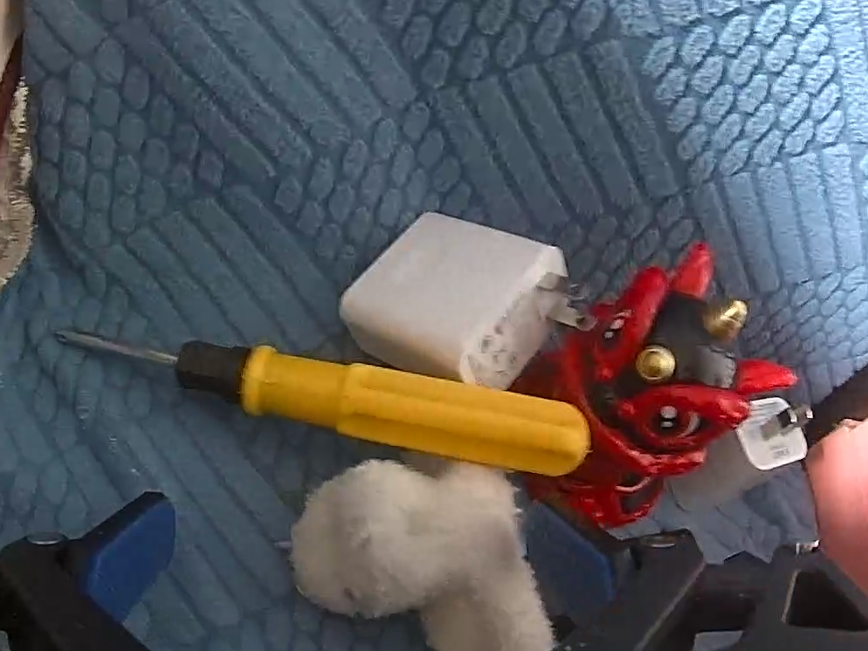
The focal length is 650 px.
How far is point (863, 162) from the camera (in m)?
0.17
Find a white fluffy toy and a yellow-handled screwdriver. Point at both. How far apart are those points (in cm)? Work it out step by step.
White fluffy toy: pixel (416, 555), depth ≈ 16.7 cm
Yellow-handled screwdriver: pixel (398, 402), depth ≈ 17.7 cm
Difference across the image ≈ 4.0 cm
Depth difference = 17.7 - 16.7 = 1.0 cm
Straight-line distance = sqrt(difference across the image^2 + depth difference^2) = sqrt(4.0^2 + 1.0^2) = 4.1 cm
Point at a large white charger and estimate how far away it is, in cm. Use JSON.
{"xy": [459, 311], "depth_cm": 18.8}
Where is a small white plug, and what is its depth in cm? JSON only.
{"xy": [774, 441], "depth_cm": 21.3}
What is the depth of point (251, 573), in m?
0.18
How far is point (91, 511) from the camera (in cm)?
17.3
